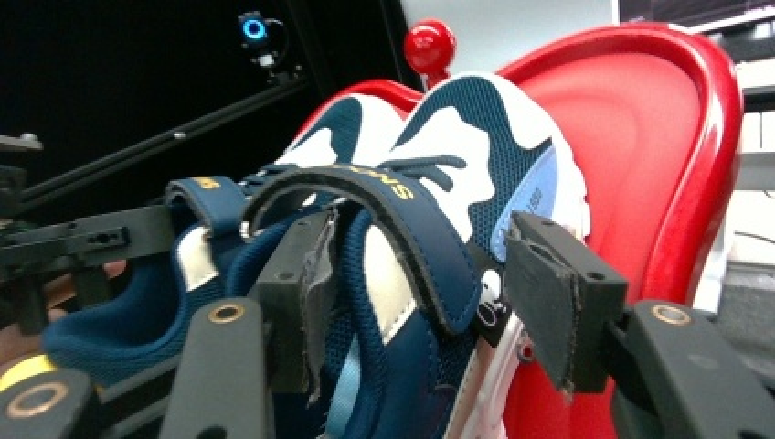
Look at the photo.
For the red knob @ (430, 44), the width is 3.1 centimeters.
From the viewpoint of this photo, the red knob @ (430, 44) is 23.8 centimeters away.
